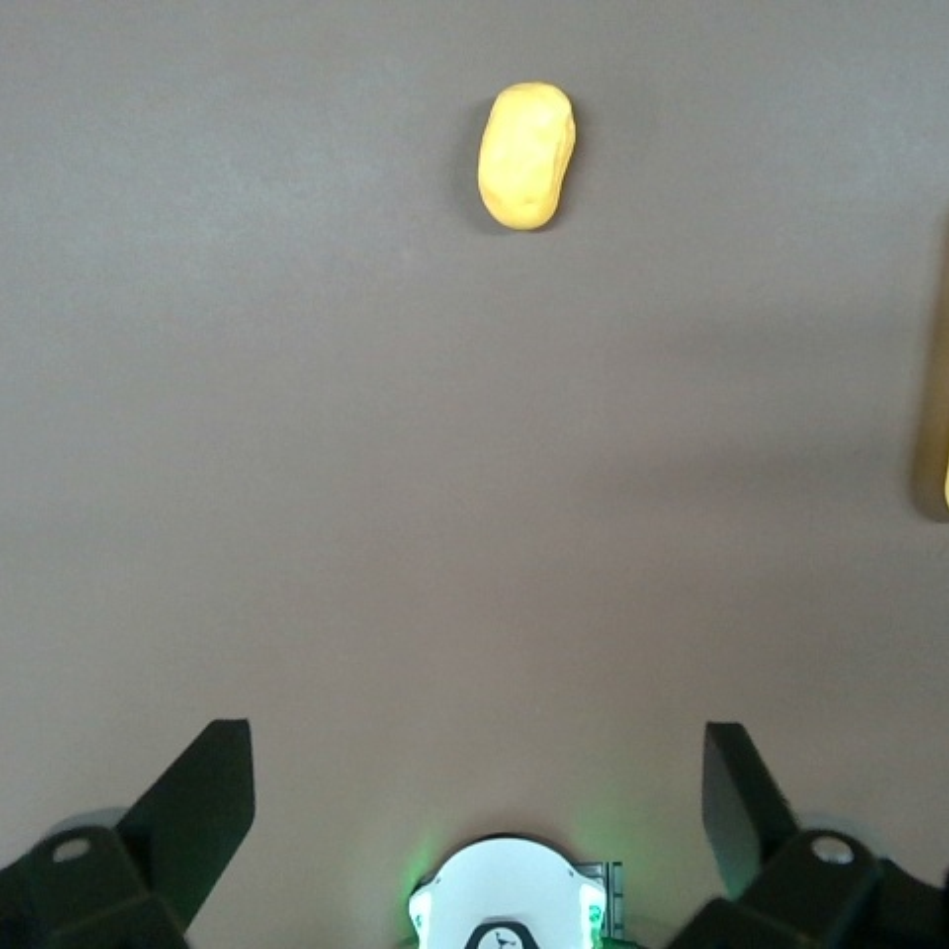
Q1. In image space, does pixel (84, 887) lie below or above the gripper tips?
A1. Below.

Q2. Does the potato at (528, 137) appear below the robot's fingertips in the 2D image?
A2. No.

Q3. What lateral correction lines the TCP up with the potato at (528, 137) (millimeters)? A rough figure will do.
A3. 10 mm right.

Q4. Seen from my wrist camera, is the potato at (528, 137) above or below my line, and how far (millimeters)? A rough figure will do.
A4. 253 mm up.

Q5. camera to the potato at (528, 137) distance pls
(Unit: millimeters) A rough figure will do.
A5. Approx. 488 mm.

